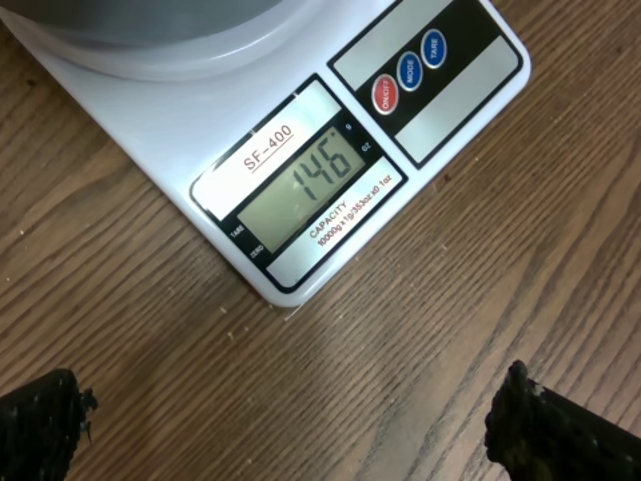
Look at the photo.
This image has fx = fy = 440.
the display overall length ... 51 mm
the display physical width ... 20 mm
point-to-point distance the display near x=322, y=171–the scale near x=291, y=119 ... 23 mm
